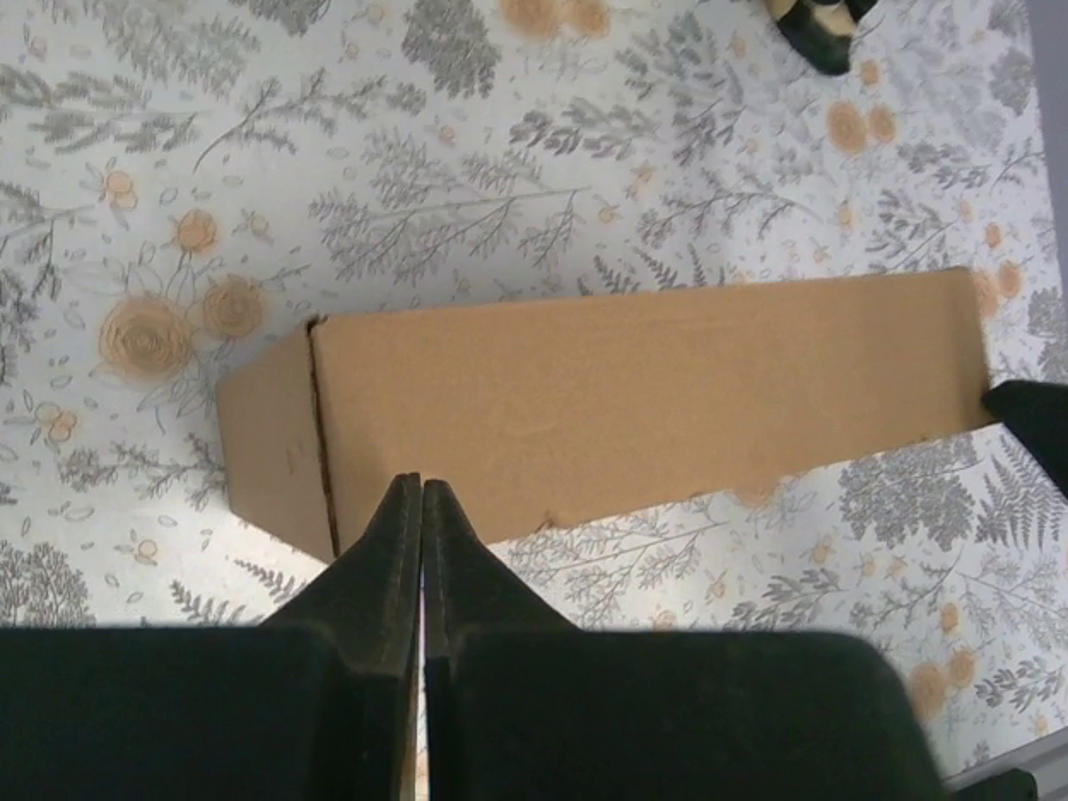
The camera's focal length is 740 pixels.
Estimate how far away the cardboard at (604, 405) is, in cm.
20.4
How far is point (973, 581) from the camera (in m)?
0.542
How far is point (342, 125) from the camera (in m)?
0.373
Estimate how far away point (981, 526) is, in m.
0.551
